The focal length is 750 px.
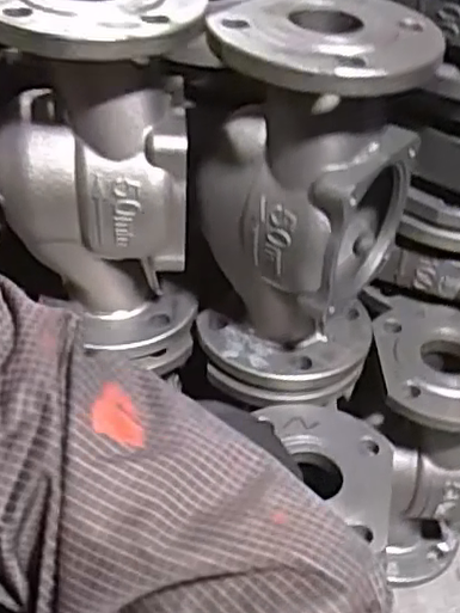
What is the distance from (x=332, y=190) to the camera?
0.525 m

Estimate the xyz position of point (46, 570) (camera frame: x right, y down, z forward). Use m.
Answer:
(-0.058, 0.083, 0.229)

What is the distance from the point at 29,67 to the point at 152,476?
425 mm

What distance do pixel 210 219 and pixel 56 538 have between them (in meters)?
0.388

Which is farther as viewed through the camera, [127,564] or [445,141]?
[445,141]

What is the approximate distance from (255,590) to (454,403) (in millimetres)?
463

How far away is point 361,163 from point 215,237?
0.129 meters

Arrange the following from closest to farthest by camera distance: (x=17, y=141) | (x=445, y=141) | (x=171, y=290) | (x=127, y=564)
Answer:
(x=127, y=564) → (x=17, y=141) → (x=445, y=141) → (x=171, y=290)

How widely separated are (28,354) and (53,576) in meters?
0.073

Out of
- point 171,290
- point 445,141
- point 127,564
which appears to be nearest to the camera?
point 127,564

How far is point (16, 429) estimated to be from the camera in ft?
0.776

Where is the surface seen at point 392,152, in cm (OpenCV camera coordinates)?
(11.7, -11.0, 55.2)

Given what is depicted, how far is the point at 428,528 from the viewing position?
2.732 ft

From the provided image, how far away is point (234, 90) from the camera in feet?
2.207

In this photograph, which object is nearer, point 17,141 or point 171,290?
point 17,141

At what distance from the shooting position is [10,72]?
60.1 centimetres

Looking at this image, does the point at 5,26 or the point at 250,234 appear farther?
the point at 250,234

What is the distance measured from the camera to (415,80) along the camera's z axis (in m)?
0.476

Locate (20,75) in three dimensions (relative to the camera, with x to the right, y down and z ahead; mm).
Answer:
(-155, -170, 584)

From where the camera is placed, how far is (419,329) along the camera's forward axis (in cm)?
71.3

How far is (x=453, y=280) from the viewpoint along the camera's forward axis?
2.423 feet

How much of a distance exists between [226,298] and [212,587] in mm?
517

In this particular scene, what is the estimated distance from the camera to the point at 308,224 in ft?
1.794
